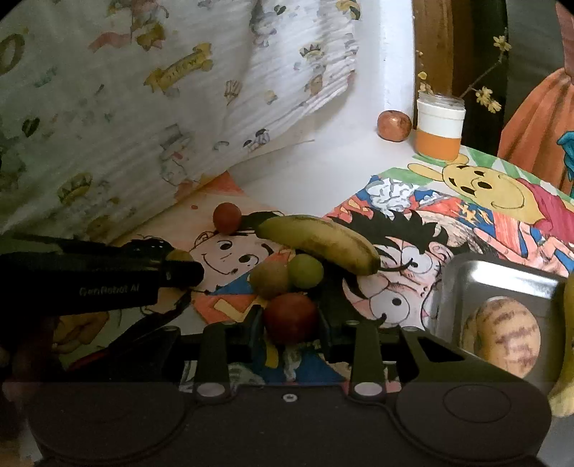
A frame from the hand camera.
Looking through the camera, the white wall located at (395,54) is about 40.5cm away.
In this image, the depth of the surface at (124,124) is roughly 18.3cm.
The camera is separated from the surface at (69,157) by 15.9cm.
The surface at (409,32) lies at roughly 35.5cm from the camera.
